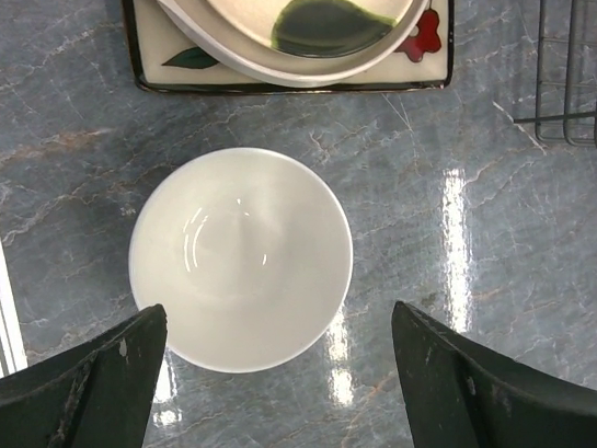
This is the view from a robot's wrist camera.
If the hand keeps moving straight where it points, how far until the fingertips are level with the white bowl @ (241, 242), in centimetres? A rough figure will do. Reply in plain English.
The forward offset of the white bowl @ (241, 242) from the gripper's fingertips along the approach axis is 10 centimetres.

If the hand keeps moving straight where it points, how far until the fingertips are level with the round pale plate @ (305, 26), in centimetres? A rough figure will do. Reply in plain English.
The forward offset of the round pale plate @ (305, 26) from the gripper's fingertips along the approach axis is 18 centimetres.

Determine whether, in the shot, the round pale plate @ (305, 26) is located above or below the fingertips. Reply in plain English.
The round pale plate @ (305, 26) appears above the fingertips in the shot.

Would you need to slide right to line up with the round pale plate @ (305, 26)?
Yep

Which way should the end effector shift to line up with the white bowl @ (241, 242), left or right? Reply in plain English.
Compared with the jaws, the white bowl @ (241, 242) is off to the left.

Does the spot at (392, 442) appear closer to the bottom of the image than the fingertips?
Yep.

